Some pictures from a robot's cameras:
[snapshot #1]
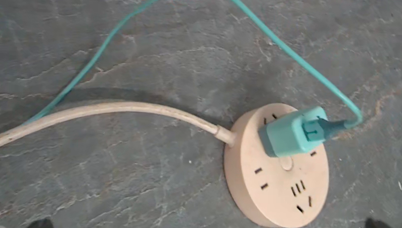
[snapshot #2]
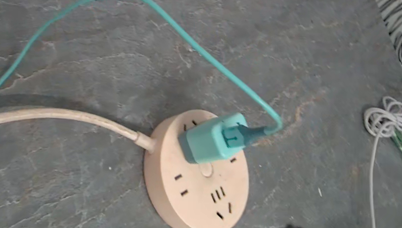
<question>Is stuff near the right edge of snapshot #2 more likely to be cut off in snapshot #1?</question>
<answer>yes</answer>
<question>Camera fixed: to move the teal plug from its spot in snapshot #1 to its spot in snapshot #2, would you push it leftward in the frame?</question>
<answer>yes</answer>
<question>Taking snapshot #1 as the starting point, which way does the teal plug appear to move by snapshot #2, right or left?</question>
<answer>left</answer>
